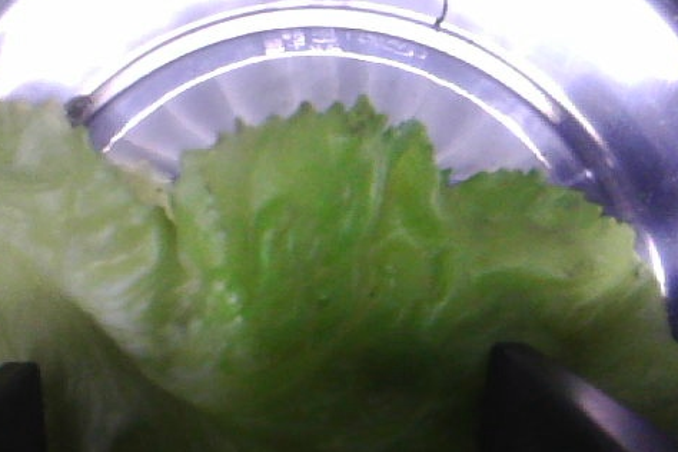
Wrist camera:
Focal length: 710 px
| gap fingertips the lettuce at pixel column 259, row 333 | 3 centimetres |
